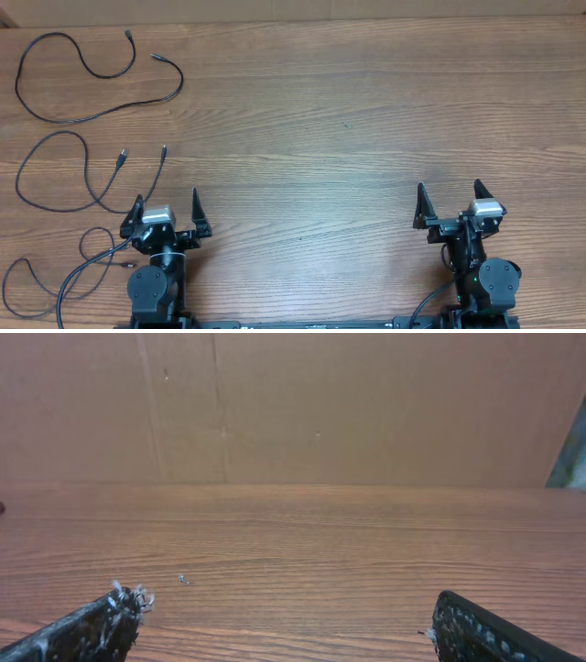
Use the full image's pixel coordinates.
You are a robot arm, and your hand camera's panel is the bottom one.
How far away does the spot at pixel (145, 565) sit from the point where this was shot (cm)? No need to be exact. Looks like 40 cm.
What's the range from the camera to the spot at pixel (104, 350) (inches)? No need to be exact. It's roughly 22 in from the lens.
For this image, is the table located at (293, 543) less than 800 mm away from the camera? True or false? true
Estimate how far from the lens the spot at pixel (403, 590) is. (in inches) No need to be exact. Its depth is about 14 in.
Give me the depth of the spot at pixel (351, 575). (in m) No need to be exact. It's roughly 0.37 m from the lens.
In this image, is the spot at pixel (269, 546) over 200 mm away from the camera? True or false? true
